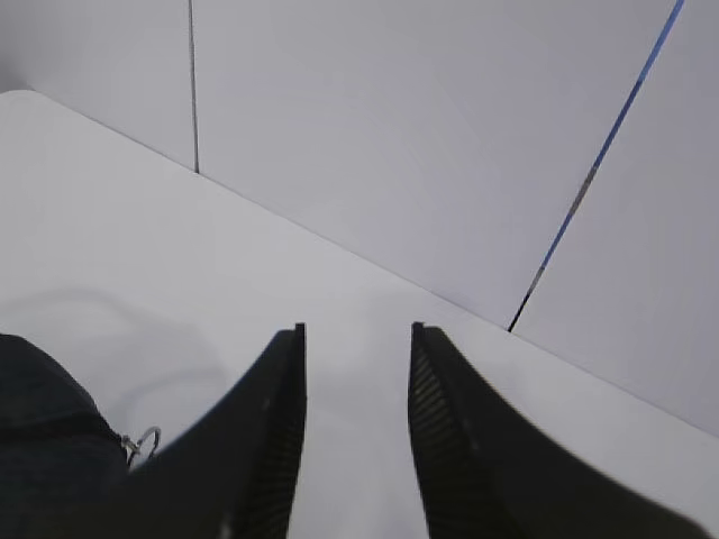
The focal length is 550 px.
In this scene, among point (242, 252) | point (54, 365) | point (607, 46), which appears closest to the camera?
point (54, 365)

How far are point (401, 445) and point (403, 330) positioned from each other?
0.117 metres

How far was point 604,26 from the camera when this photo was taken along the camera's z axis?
0.362m

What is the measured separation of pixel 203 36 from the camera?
0.547 m

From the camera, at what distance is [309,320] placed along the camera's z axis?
509 mm

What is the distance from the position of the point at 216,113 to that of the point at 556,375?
1.415 ft

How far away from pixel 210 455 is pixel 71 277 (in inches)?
19.69

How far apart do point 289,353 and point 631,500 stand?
0.197 feet

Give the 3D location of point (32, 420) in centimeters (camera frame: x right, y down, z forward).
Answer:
(-13.6, 7.1, 22.9)

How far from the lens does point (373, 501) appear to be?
389 millimetres

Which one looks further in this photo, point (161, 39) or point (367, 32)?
point (161, 39)

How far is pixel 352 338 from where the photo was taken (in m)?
0.499

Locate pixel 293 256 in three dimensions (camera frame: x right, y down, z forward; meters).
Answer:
(-0.071, 0.008, 0.572)

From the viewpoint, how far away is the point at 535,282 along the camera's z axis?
48.8 cm

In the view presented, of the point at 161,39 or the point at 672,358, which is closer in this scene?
the point at 672,358

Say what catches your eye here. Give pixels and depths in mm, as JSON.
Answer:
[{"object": "lunch bag", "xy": [45, 439], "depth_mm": 225}]

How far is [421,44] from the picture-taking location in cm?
43.3

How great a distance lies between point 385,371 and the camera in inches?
18.79
